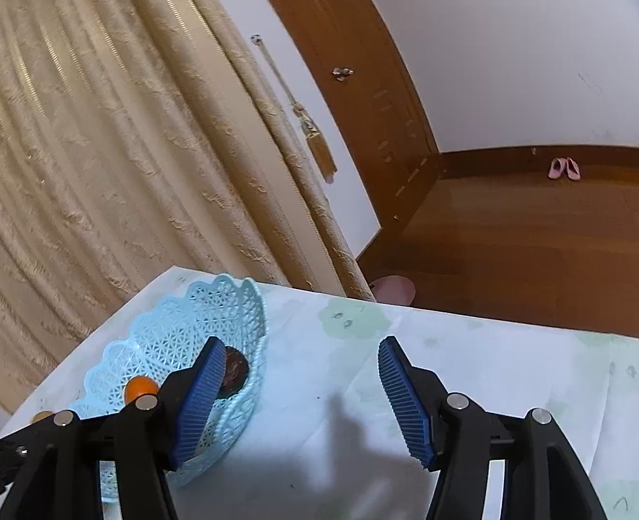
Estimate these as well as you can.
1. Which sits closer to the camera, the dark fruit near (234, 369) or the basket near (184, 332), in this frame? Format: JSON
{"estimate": "dark fruit"}
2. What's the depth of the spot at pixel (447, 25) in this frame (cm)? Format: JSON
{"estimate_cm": 141.5}
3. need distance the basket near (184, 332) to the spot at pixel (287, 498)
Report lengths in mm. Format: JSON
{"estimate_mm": 197}
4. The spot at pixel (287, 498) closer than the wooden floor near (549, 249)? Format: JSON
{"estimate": true}
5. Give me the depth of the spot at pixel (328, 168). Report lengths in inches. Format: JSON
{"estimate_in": 48.3}
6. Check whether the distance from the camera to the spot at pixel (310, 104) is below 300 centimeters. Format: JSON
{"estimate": true}
